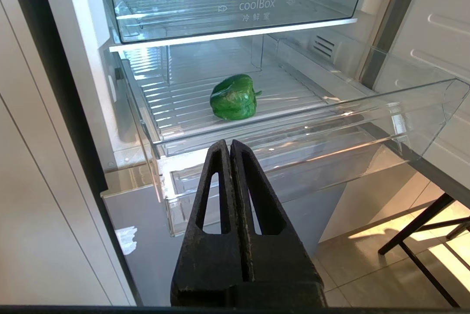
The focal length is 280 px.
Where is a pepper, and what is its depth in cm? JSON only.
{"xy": [234, 95], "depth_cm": 50.5}
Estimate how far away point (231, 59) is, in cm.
70.5
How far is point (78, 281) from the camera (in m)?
0.766
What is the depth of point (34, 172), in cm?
51.7
